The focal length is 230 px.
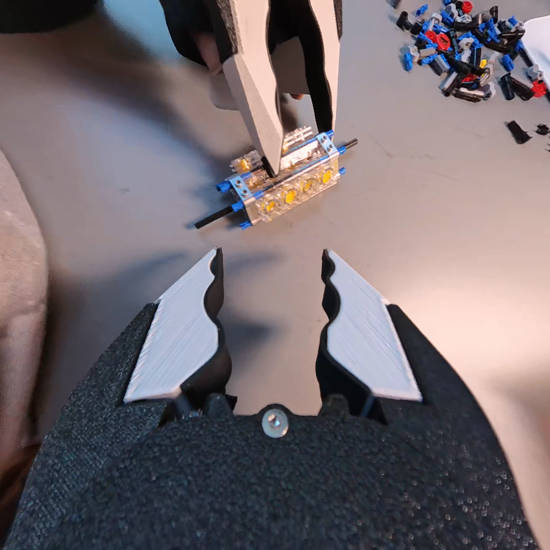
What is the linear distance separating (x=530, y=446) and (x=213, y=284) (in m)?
0.255

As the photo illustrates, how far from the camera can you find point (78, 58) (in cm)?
19.0

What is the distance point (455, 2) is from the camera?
0.237 meters

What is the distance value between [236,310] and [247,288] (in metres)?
0.018

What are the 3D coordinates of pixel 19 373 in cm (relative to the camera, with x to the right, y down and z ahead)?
(-14.8, 5.7, 13.3)

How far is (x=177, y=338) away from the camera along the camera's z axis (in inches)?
3.03

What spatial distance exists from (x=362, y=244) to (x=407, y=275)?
0.141ft

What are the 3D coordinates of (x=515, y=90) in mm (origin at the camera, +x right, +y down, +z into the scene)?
(236, -180, 226)

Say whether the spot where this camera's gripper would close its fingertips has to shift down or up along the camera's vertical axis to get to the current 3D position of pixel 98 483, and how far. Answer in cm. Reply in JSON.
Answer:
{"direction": "down", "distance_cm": 5.3}

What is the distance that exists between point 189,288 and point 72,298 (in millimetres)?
119

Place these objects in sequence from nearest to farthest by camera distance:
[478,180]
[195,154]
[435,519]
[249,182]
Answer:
1. [435,519]
2. [249,182]
3. [195,154]
4. [478,180]

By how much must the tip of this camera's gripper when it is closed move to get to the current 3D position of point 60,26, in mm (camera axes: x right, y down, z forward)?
(-177, -191, 38)

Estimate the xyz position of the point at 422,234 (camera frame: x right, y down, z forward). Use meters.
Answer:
(0.122, -0.034, 0.192)

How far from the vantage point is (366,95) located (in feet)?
0.694

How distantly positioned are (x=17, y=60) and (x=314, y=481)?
330 mm

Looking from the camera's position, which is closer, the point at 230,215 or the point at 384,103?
the point at 230,215

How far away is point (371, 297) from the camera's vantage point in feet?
0.313

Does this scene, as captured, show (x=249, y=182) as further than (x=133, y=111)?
No

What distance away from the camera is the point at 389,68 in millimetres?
219

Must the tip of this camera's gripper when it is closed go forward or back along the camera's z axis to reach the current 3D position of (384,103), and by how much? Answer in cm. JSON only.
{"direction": "forward", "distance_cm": 5.9}

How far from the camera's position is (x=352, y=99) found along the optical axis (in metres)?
0.209

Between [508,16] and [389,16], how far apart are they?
137 mm

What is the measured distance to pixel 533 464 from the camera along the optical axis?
0.547 feet

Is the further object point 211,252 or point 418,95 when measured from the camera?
point 418,95

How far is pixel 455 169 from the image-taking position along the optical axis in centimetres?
20.6

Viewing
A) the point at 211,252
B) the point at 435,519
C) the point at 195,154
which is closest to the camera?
the point at 435,519

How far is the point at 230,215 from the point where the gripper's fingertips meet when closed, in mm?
55
